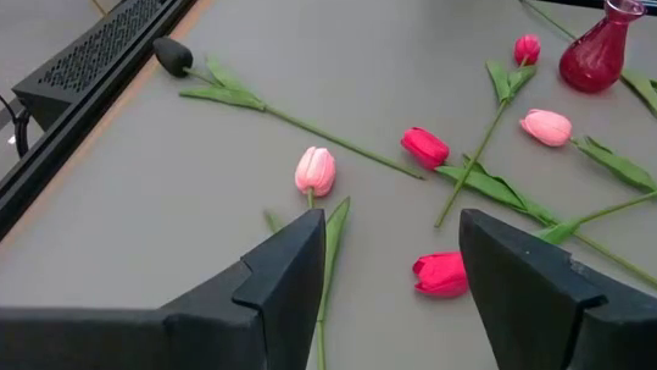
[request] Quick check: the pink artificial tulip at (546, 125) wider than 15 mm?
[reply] yes
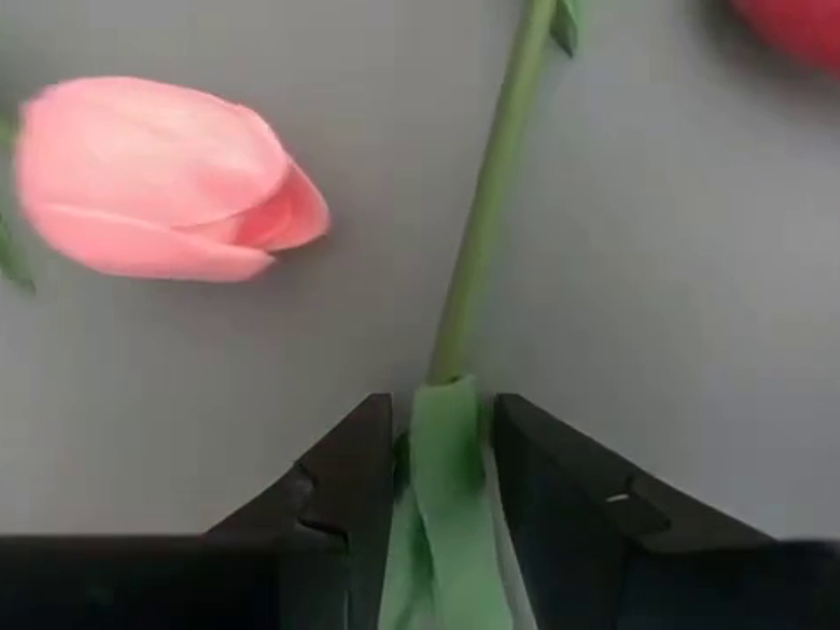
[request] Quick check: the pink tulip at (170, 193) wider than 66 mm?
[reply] no
